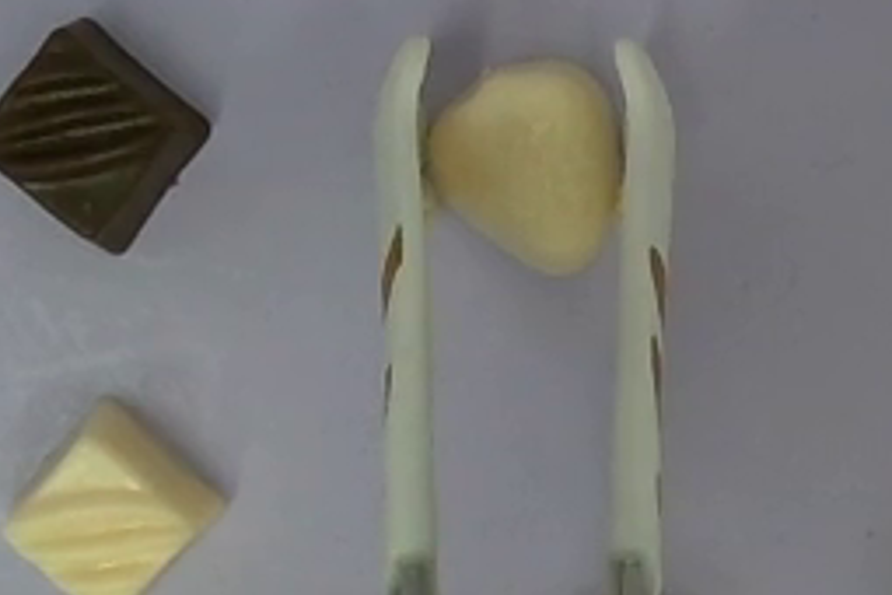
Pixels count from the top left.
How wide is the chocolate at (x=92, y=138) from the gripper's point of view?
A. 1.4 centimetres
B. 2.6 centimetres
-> B.
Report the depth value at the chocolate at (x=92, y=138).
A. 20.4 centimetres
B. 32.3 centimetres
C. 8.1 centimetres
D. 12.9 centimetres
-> A.
